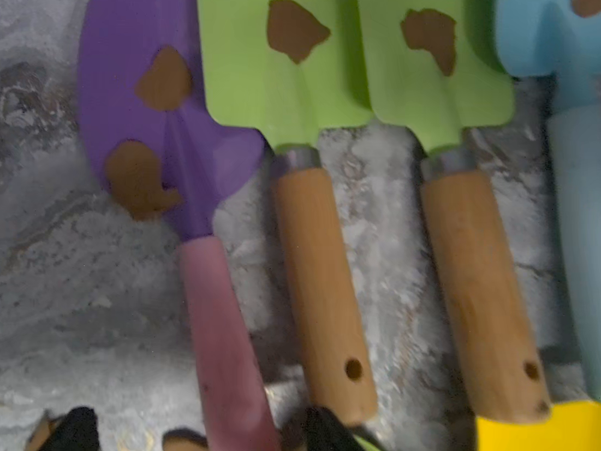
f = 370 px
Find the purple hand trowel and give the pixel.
(126,35)
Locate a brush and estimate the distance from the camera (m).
brush not visible
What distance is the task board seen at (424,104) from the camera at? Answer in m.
not in the image
